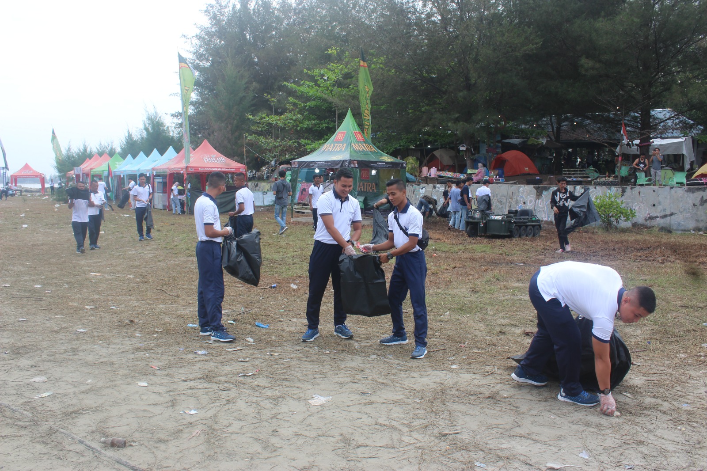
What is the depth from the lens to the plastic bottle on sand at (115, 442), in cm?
336.9
